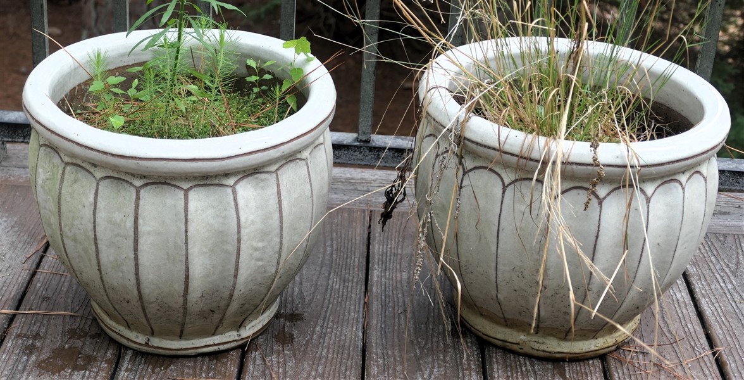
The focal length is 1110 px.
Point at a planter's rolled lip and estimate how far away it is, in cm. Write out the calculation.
Location: (173, 149)
Opposite edges: (23, 106), (329, 120)
Span in pixels = √((329 − 23)² + (120 − 106)²) = 306 px
Actual span ≈ 36.3 cm
Depth = focal length × actual span ÷ span in pixels = 1110 × 36.3 ÷ 306 = 131.7 cm
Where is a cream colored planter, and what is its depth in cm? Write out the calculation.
Location: (179, 207)
Opposite edges: (30, 167), (313, 243)
Span in pixels = √((313 − 30)² + (243 − 167)²) = 293 px
Actual span ≈ 35.7 cm
Depth = focal length × actual span ÷ span in pixels = 1110 × 35.7 ÷ 293 = 135.2 cm
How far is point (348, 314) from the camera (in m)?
1.577
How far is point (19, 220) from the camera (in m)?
1.725
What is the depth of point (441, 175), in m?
1.362
